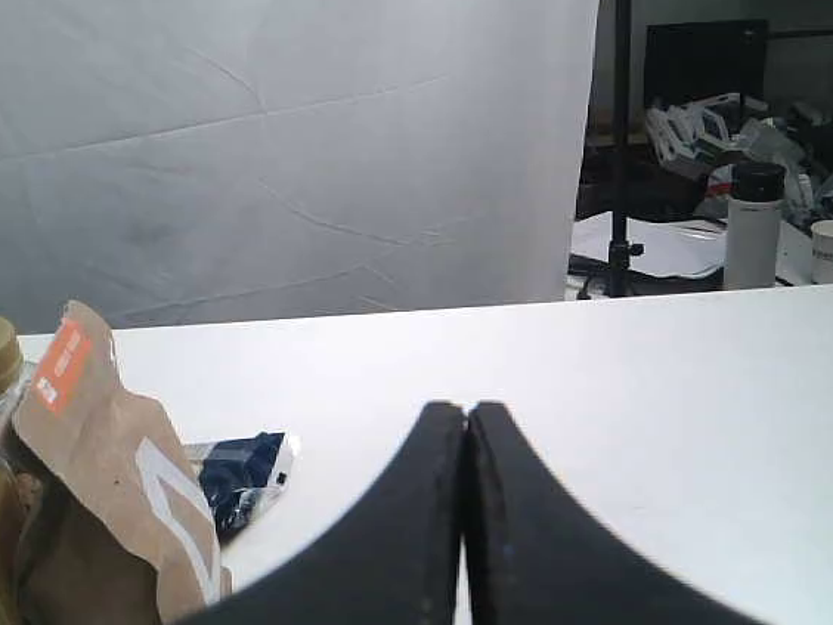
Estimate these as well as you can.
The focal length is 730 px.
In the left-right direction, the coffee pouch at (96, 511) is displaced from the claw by 12.3 centimeters left.
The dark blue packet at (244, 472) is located 36.4 centimeters from the end effector's fingertips.
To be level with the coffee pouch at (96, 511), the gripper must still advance 10.9 centimeters.
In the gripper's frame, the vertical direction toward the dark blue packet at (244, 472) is down.
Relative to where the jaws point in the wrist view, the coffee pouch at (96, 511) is 8.6 centimeters down.
